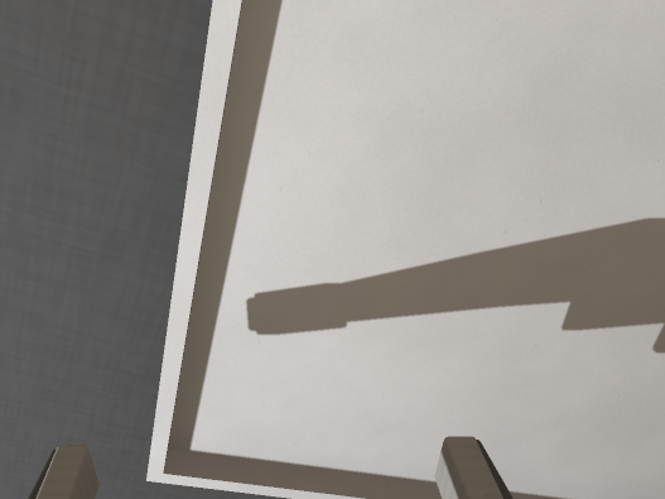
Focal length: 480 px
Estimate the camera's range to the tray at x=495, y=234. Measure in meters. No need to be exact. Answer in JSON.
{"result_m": 0.14}
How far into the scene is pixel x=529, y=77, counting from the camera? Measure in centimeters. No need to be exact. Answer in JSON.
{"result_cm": 12}
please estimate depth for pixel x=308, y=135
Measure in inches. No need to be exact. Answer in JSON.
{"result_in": 5}
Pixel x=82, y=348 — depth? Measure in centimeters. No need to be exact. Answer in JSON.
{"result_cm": 15}
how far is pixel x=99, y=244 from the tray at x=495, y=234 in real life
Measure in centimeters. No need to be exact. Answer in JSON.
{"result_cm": 11}
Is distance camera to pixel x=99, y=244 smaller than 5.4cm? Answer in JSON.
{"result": false}
